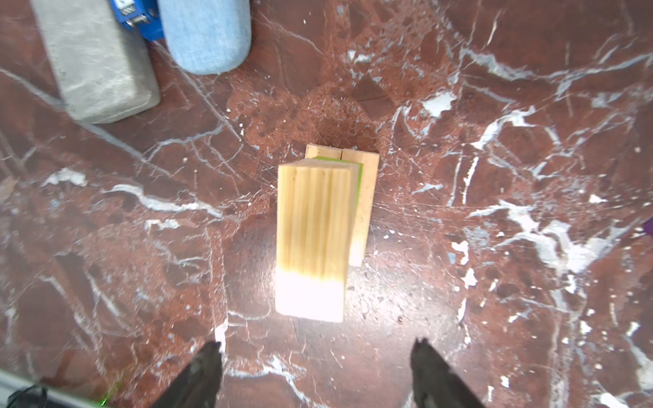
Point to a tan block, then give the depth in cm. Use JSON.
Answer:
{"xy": [314, 218], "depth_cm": 11.9}

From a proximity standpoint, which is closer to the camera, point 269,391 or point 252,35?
point 252,35

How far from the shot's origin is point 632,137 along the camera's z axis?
19.7 centimetres

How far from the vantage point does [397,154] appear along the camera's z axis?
22.2 cm

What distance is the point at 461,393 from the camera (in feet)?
0.241

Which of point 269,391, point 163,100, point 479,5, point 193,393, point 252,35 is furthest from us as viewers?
point 269,391

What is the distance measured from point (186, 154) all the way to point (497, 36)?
25.1cm

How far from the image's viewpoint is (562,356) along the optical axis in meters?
0.232

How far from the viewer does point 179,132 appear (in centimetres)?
24.8

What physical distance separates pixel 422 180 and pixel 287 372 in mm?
200

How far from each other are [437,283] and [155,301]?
26.1 centimetres

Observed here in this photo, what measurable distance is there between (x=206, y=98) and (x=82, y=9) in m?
0.103

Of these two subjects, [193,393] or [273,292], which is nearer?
[193,393]

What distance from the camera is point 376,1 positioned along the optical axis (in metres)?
0.204

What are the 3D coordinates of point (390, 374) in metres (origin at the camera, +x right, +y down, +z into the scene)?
(0.053, 0.133, 0.258)

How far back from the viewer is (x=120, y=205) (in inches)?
10.73

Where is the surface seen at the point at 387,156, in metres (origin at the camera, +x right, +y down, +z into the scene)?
(0.045, -0.034, 0.224)

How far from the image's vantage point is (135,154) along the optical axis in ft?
0.851
